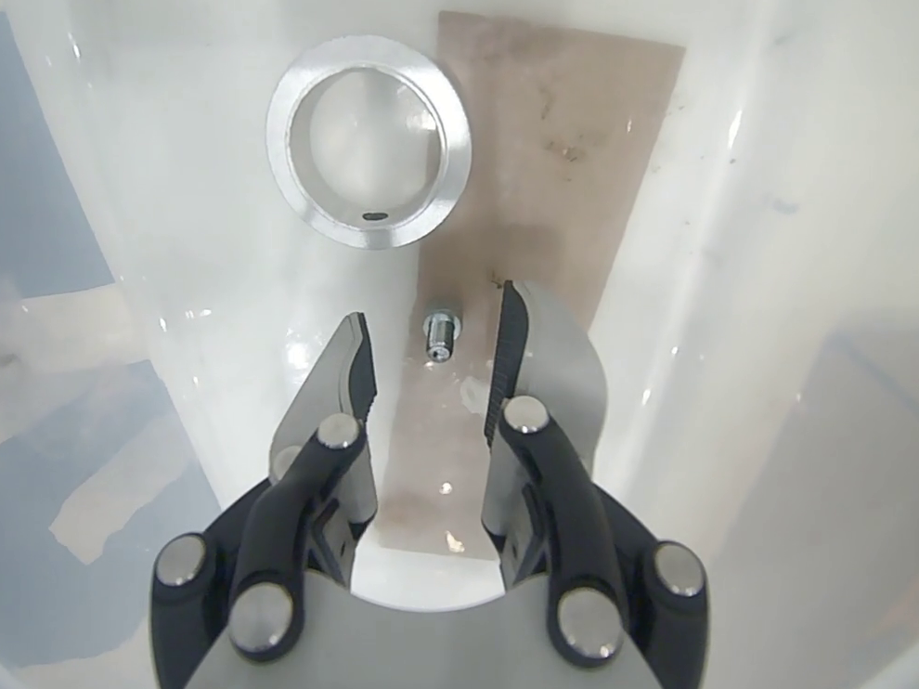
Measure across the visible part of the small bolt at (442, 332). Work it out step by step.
Real span ≈ 1.7 cm
Edges: (442, 308), (442, 362)
Apparent span = 362 - 308 = 54 px
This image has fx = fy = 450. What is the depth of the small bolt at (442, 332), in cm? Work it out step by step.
Distance from the camera = focal length · real span / apparent span = 450 · 1.7 / 54 = 14.2 cm
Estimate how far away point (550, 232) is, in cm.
13.0
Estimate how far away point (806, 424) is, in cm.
15.8
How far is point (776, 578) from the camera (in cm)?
17.0
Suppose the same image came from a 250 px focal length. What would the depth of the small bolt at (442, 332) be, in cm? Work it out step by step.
Distance from the camera = focal length · real span / apparent span = 250 · 1.7 / 54 = 7.9 cm
